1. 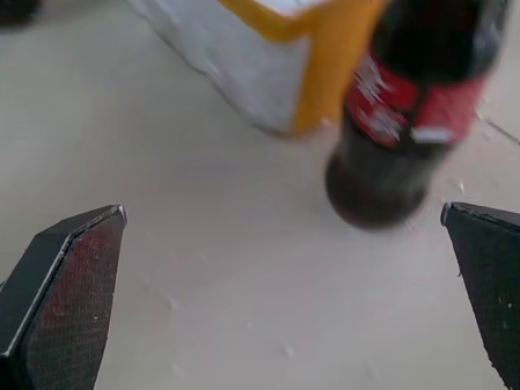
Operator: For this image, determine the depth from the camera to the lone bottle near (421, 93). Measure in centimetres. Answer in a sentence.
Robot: The lone bottle near (421, 93) appears at a camera distance of 18.9 centimeters.
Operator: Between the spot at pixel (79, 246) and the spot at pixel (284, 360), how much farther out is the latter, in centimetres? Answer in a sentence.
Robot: The depth gap between the spot at pixel (79, 246) and the farther spot at pixel (284, 360) is 15.9 centimeters.
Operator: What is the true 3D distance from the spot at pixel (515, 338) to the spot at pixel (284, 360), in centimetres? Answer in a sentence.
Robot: The real-world distance between the spot at pixel (515, 338) and the spot at pixel (284, 360) is approximately 16.8 centimeters.
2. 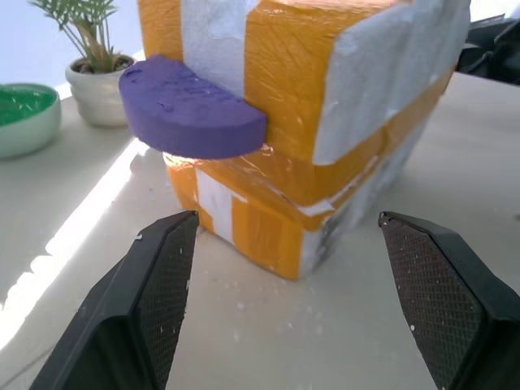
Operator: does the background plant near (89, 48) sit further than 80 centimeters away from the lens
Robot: No
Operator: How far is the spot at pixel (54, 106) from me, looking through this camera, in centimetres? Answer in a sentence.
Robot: In camera coordinates, the spot at pixel (54, 106) has a depth of 39.8 centimeters.
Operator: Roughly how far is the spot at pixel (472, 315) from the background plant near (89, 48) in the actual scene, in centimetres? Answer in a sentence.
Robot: The Euclidean distance from the spot at pixel (472, 315) to the background plant near (89, 48) measures 48.9 centimeters.
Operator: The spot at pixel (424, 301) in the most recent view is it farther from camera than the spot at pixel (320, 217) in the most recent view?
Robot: No
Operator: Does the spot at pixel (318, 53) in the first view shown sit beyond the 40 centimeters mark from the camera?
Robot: No
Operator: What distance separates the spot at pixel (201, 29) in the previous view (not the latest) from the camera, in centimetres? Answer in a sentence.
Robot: Relative to the camera, the spot at pixel (201, 29) in the previous view (not the latest) sits at a depth of 28.0 centimeters.
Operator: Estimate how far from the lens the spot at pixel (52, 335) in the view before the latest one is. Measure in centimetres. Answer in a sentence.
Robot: The image puts the spot at pixel (52, 335) in the view before the latest one at a depth of 6.3 centimeters.
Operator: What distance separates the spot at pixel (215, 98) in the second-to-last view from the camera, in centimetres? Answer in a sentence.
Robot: The camera sees the spot at pixel (215, 98) in the second-to-last view at a depth of 32.2 centimeters.
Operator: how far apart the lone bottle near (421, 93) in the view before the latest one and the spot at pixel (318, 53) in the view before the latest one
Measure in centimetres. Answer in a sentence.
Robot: The lone bottle near (421, 93) in the view before the latest one and the spot at pixel (318, 53) in the view before the latest one are 6.8 centimeters apart.
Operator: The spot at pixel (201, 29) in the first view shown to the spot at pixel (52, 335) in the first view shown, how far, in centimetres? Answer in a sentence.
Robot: distance from the spot at pixel (201, 29) in the first view shown to the spot at pixel (52, 335) in the first view shown is roughly 25.0 centimeters
